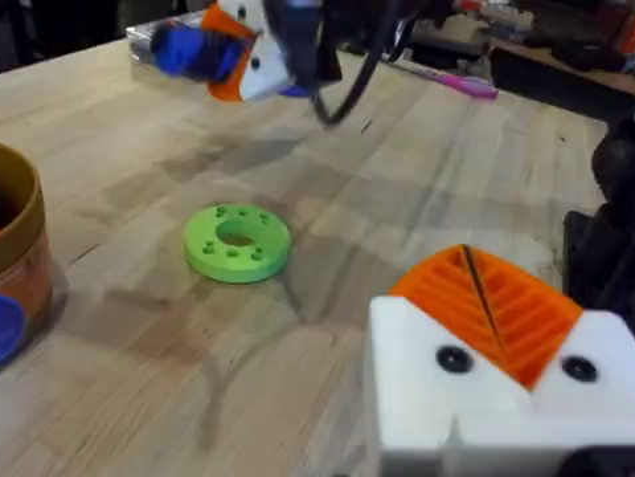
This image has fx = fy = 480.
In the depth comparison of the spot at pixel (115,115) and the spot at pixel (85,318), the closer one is the spot at pixel (85,318).
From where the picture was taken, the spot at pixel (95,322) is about 345 mm away.
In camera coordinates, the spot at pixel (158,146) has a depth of 540 mm.
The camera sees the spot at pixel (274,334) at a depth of 359 mm.
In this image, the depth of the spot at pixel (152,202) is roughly 462 mm.
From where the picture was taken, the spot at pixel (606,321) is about 124 mm away.
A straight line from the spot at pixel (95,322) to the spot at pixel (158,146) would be 253 mm long.
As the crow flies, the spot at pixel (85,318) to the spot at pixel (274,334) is 131 mm.
